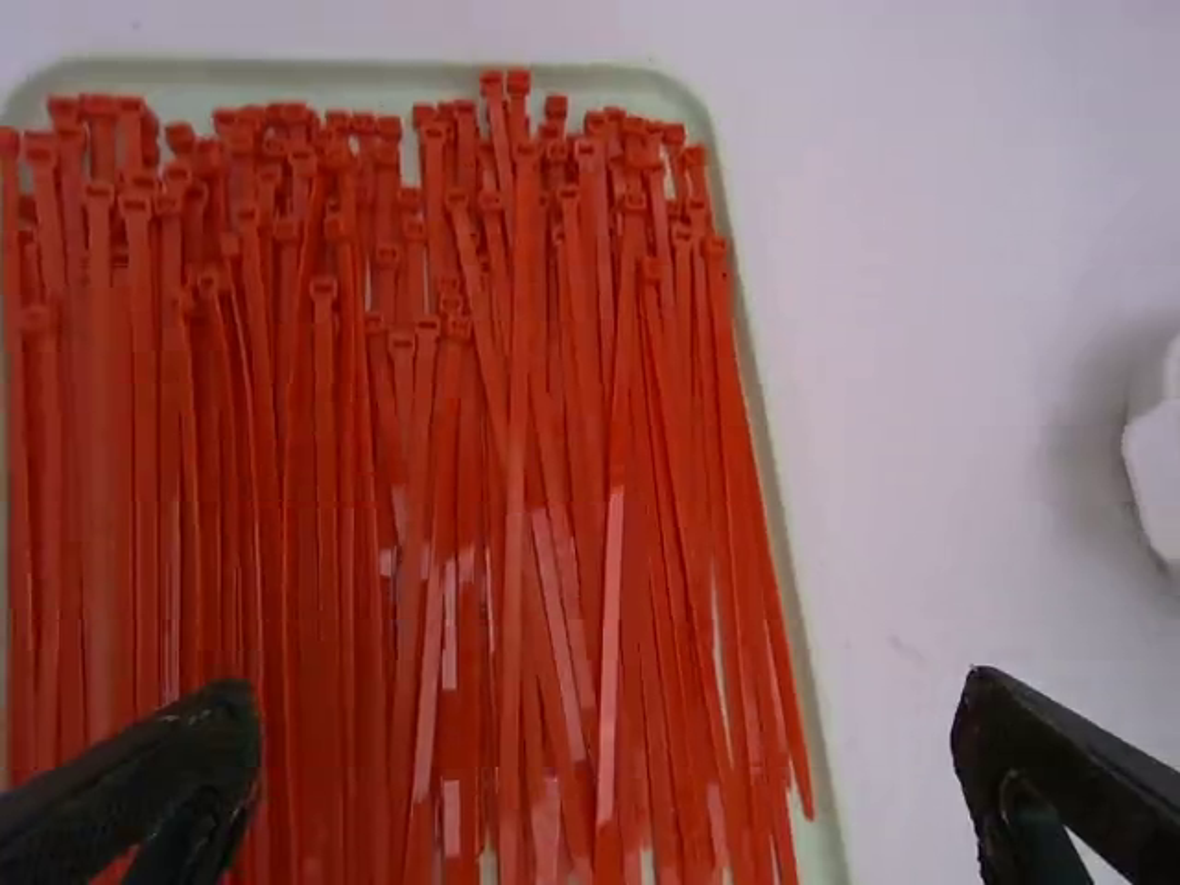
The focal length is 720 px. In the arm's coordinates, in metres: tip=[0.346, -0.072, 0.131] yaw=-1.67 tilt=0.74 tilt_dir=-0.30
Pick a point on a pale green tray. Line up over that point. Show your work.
Pale green tray: at (646, 89)
Going straight down, the gripper lands at: (524, 671)
Gap right in the picture ≈ 0.044 m
Gap up in the picture ≈ 0.238 m
Picture right, in the arm's axes = (cos(yaw), sin(yaw)) = (cos(-1.67), sin(-1.67)) = (-0.099, -0.995)
Picture up, in the arm's axes = (-sin(yaw), cos(yaw)) = (0.995, -0.099)
Move = gap right × picture right + gap up × picture up = 0.044 × (-0.099, -0.995) + 0.238 × (0.995, -0.099) = (0.232, -0.067) m
Target = tip + move = (0.346, -0.072) + (0.232, -0.067) = (0.578, -0.139) m
Distance to move = √(0.232² + (-0.067)²) = 0.241 m
Lined up before moving (within 0.02 m)? 0.241 ≥ 0.02, so no
